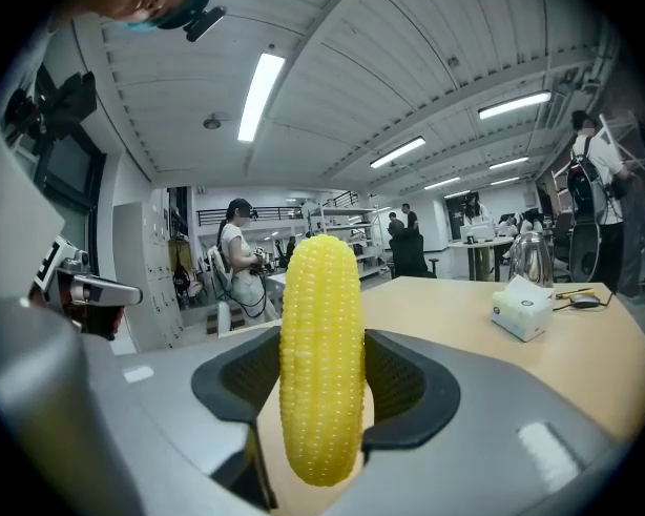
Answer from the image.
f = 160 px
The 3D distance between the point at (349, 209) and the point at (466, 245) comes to 257 cm.
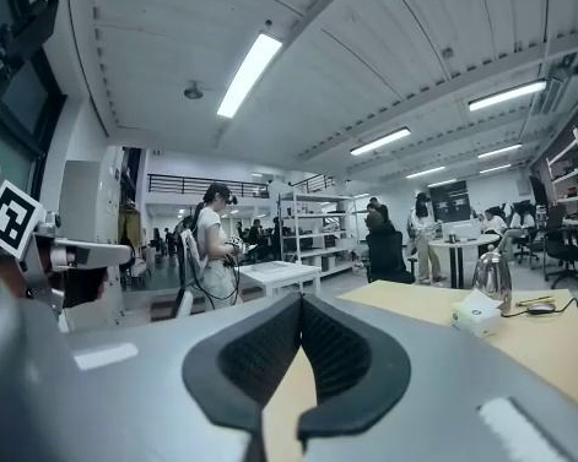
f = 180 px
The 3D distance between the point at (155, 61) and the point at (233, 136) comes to 185 cm.
